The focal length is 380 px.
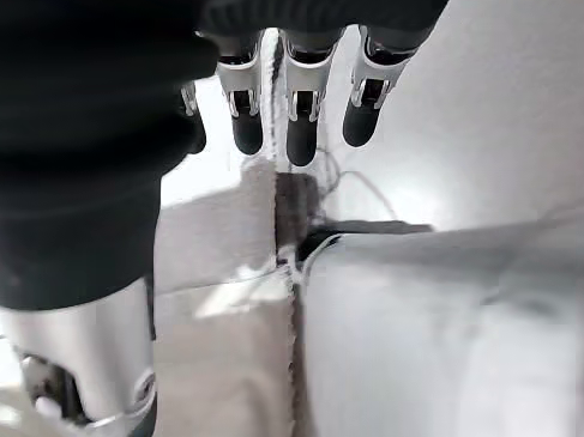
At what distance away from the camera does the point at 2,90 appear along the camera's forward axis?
50mm

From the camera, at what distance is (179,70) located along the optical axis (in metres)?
0.067

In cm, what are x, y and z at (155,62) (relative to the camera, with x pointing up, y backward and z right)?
(2.6, -6.2, -2.2)

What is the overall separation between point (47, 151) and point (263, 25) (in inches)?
2.00

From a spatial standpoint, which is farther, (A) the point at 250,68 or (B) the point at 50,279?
(A) the point at 250,68

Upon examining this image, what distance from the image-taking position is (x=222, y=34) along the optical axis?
0.293 feet

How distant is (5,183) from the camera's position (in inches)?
2.21

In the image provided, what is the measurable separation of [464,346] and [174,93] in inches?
6.55

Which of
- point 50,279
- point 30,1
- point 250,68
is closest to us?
point 30,1

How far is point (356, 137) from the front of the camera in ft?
0.589

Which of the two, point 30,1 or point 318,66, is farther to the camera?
point 318,66

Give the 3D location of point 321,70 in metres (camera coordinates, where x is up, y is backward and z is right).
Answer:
(0.055, -0.147, 0.011)

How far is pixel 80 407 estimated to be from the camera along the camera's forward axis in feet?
0.272

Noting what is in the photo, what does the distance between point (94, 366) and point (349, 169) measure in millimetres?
583

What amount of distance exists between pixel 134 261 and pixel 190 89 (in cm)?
6.1

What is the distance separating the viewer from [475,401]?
16.7 centimetres

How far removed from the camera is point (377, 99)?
163mm

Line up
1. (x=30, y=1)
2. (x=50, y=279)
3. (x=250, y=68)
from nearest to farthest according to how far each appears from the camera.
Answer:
(x=30, y=1) < (x=50, y=279) < (x=250, y=68)

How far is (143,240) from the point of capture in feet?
0.260

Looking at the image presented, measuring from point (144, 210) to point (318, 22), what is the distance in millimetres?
53

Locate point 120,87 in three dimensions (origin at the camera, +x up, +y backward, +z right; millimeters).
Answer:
(21, -60, -28)

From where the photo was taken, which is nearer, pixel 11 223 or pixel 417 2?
pixel 11 223
